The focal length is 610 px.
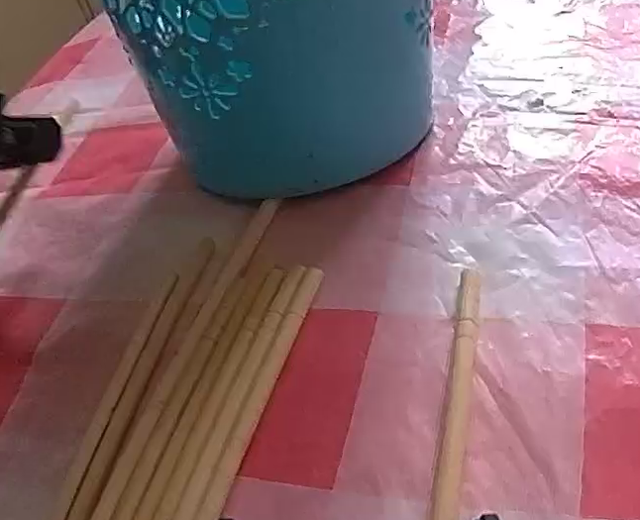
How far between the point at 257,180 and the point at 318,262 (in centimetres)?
4.0

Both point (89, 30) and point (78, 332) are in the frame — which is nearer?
point (78, 332)

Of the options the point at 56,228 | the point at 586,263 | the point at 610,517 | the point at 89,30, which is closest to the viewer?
the point at 610,517

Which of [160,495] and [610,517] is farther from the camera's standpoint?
[160,495]

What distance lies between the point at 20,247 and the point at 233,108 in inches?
4.75

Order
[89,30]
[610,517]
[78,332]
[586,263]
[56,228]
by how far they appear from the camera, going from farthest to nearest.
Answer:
[89,30]
[56,228]
[78,332]
[586,263]
[610,517]

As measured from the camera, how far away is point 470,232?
18.5 cm

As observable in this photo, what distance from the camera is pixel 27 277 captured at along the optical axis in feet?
0.735

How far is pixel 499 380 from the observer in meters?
0.145

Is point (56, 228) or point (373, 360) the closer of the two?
point (373, 360)

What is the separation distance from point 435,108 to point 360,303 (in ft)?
0.339

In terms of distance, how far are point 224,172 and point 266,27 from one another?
0.199ft

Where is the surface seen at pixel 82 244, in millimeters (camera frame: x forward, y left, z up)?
(229, 93, 9)

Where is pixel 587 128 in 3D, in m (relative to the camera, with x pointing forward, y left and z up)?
(0.210, -0.098, 0.053)

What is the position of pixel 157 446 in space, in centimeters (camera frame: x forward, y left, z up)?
(15.5, 4.4, -4.9)

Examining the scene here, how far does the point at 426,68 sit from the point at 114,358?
0.468 feet

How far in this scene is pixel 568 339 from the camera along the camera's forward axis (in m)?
0.149

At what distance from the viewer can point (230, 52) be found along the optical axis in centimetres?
17.2

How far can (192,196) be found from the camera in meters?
0.232

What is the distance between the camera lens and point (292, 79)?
179 millimetres

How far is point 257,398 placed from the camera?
15.8cm

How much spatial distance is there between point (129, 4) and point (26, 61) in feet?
4.403

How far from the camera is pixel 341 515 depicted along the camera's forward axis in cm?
12.9
